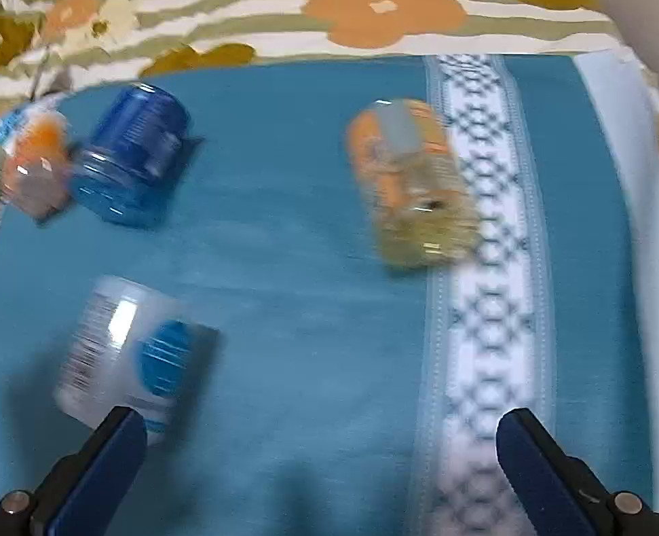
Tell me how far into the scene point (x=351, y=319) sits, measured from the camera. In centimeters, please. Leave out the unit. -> 22.8
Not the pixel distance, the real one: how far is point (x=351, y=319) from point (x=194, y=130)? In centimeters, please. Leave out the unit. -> 19.9
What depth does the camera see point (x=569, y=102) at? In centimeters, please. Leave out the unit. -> 28.1
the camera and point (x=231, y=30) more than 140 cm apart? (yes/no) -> No.
